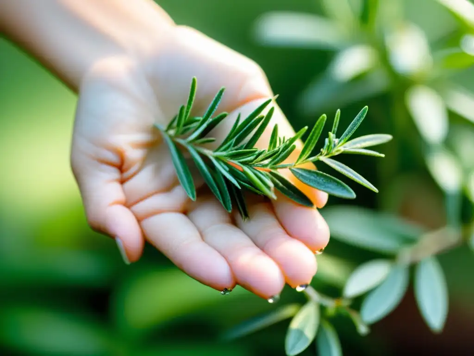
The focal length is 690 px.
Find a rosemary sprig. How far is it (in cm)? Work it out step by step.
Position in the image: (261, 162)
Edges: (165, 142), (383, 155)
Size in the image = √((383 − 165)² + (155 − 142)²) = 218 px
Actual size ≈ 11.0 cm
Depth = focal length × actual size ÷ size in the image = 690 × 11.0 ÷ 218 = 34.8 cm
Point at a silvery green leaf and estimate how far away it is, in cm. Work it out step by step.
Position in the image: (370, 229)
Edges: (321, 212), (415, 238)
Size in the image = √((415 − 321)² + (238 − 212)²) = 98 px
Actual size ≈ 6.7 cm
Depth = focal length × actual size ÷ size in the image = 690 × 6.7 ÷ 98 = 47.2 cm
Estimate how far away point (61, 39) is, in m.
0.439
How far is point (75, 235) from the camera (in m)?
0.605
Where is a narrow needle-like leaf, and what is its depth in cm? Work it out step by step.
Position in the image: (323, 182)
Edges: (290, 169), (355, 195)
Size in the image = √((355 − 290)² + (195 − 169)²) = 70 px
Actual size ≈ 3.4 cm
Depth = focal length × actual size ÷ size in the image = 690 × 3.4 ÷ 70 = 33.5 cm
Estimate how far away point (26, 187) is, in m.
0.626
